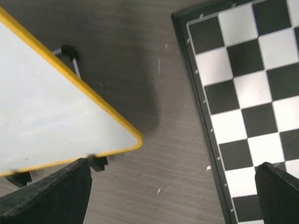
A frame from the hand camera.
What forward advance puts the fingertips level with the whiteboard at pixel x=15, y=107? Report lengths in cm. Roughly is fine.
12
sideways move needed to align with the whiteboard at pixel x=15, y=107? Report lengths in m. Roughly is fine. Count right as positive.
-0.16
